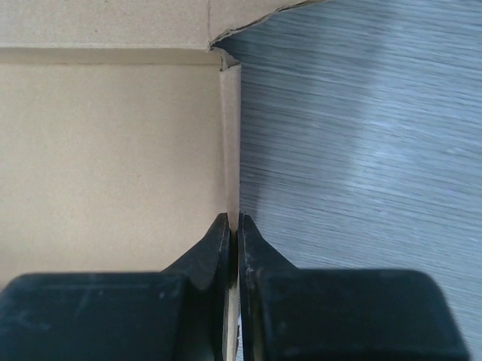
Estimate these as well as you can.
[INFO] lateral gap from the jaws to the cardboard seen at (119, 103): 6.7 cm to the left.
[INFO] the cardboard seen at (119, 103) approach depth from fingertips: 6.5 cm.
